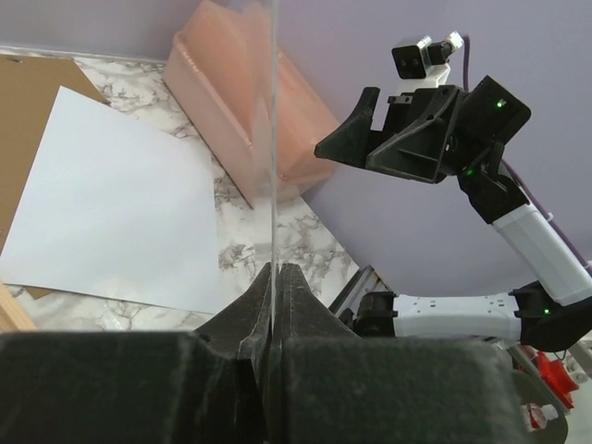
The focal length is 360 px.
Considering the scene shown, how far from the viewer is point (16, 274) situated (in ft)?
1.38

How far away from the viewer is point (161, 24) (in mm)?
808

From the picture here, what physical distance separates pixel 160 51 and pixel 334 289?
27.80 inches

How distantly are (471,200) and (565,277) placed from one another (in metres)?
0.18

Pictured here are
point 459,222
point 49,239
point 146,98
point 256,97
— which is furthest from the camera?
point 459,222

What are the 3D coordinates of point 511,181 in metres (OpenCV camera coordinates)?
(0.262, -0.055, 0.442)

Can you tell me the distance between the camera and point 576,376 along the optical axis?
4.069 feet

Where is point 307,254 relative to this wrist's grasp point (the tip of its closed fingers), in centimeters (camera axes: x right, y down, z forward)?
(2.7, 4.6, 68.1)

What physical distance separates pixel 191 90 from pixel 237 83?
0.13m

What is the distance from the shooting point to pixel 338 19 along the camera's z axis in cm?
81.0

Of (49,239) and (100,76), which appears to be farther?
(100,76)

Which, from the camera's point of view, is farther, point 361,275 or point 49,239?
point 361,275

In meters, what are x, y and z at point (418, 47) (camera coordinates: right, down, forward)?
(0.131, -0.196, 0.393)

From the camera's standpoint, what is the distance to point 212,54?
73.8 centimetres

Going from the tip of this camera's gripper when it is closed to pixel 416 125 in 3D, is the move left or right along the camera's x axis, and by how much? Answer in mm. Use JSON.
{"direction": "right", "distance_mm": 122}

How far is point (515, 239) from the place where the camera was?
19.01 inches

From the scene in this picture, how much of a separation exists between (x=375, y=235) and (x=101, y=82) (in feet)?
2.31

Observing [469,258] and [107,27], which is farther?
[469,258]

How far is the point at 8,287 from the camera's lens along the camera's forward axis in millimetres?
410

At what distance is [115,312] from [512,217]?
20.98 inches

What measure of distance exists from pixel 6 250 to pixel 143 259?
0.17 m

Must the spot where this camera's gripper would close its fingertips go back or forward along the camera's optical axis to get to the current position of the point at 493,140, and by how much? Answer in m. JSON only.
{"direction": "forward", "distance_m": 0.272}

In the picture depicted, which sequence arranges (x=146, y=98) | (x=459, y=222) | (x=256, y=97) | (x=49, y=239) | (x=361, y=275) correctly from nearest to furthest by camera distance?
(x=49, y=239), (x=256, y=97), (x=146, y=98), (x=459, y=222), (x=361, y=275)

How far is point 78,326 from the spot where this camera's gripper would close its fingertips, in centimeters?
39.7

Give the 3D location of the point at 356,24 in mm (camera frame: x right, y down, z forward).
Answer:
(129, -447, 796)

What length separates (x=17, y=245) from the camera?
43.8cm

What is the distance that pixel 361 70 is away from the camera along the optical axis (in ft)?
2.70
